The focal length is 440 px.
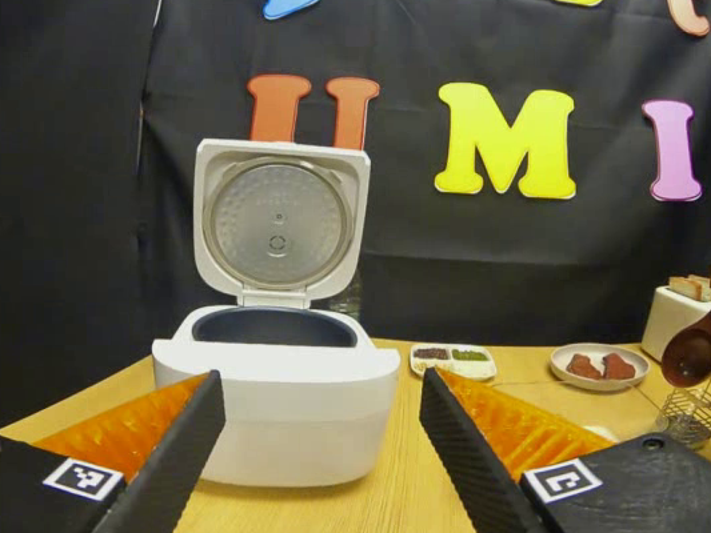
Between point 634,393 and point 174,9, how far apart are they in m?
1.376

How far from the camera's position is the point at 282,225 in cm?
53.5

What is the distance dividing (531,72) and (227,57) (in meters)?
0.743

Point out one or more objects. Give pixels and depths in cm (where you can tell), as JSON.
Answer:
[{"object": "white rice cooker", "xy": [276, 405], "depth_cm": 30.8}, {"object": "spoon", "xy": [694, 355]}, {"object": "wire chopstick holder", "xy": [698, 411]}]

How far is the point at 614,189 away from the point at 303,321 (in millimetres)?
777

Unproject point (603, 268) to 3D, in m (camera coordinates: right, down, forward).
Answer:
(0.574, 0.030, 0.876)

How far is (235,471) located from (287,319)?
10.24 inches

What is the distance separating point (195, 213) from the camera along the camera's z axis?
498mm

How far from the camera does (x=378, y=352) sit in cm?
36.4

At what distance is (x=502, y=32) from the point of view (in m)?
0.827

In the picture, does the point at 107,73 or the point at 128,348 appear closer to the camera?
the point at 107,73

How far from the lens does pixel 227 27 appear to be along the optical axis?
34.37 inches

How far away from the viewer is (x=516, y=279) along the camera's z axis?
0.912 meters

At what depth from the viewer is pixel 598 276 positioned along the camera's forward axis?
88.1 centimetres

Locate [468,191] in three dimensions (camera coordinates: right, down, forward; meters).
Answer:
(0.252, -0.183, 0.907)

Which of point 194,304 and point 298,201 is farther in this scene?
point 194,304

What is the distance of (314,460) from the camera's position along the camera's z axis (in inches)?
13.19

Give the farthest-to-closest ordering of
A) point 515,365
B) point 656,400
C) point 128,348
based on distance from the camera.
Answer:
point 128,348 > point 515,365 > point 656,400
